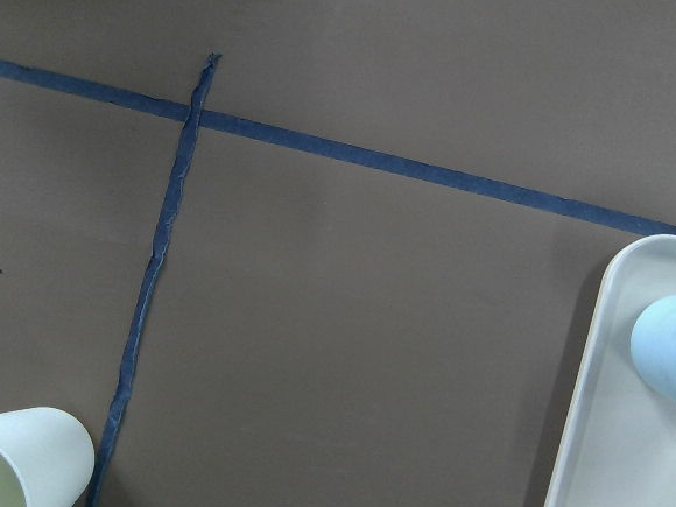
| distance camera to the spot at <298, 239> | 31 centimetres |
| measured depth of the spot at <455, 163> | 31 centimetres |
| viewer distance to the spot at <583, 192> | 31 centimetres |
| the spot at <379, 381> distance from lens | 31 centimetres |
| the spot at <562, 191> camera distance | 31 centimetres |
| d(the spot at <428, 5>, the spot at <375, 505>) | 29 centimetres |
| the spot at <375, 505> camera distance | 30 centimetres |
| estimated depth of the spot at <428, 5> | 32 centimetres |
